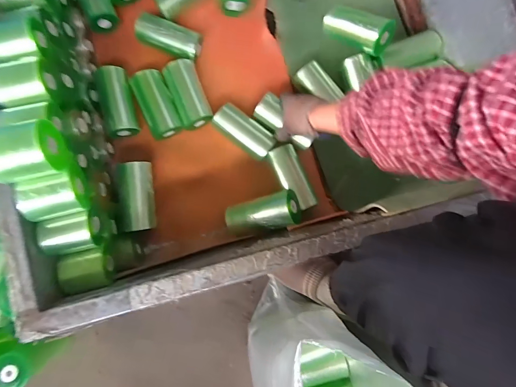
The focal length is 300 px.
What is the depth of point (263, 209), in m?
0.503
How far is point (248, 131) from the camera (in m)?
0.545
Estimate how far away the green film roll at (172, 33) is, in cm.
58.2
